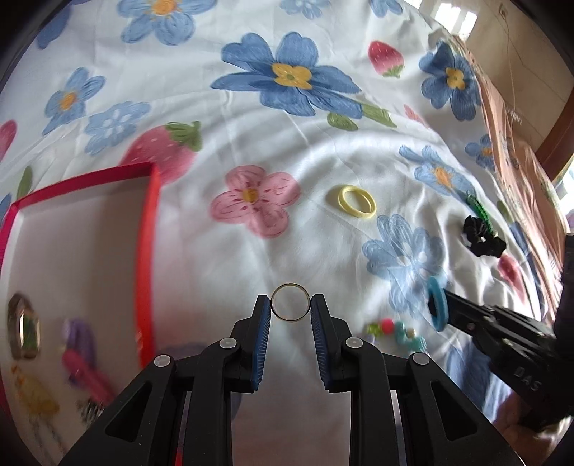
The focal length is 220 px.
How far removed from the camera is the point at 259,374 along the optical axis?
7.5 centimetres

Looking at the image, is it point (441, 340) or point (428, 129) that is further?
point (428, 129)

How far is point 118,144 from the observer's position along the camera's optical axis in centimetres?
19.9

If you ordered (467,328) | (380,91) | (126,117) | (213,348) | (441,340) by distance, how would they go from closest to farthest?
(213,348) < (467,328) < (441,340) < (126,117) < (380,91)

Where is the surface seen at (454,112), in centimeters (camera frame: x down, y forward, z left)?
(-39.5, 42.6, -48.4)

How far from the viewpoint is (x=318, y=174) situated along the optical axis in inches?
8.55

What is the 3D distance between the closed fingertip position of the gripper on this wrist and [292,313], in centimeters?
1.9

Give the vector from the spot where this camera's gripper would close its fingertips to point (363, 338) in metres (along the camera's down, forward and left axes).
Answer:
(0.032, 0.013, -0.053)

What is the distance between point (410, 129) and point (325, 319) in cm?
45.2

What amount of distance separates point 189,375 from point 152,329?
66 millimetres

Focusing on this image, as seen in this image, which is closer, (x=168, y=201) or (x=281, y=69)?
(x=168, y=201)

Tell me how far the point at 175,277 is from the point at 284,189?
12.4 cm

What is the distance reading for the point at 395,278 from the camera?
17.8 centimetres

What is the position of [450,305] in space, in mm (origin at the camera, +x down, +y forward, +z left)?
(42, 121, -112)

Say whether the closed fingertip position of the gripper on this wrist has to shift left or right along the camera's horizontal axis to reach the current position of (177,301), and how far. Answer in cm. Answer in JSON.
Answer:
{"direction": "left", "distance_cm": 7.4}

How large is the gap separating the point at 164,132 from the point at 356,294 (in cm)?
27.4

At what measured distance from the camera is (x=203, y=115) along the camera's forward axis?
23.4cm

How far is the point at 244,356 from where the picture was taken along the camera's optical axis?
0.249ft

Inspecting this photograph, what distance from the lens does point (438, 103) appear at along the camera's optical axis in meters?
0.430

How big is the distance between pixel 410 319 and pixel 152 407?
0.606 feet

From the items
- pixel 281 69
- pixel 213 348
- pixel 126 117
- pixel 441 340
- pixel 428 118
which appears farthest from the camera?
pixel 428 118

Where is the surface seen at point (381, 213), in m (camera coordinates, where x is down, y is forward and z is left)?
(-0.033, 0.211, -0.092)

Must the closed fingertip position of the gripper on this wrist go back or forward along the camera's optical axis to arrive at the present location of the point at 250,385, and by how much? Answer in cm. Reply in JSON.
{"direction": "back", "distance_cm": 6.3}

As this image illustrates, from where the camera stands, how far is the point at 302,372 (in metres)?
0.123

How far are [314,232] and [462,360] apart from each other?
0.189 meters

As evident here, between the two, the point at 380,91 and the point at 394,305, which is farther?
the point at 380,91

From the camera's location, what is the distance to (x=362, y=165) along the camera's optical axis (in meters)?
0.239
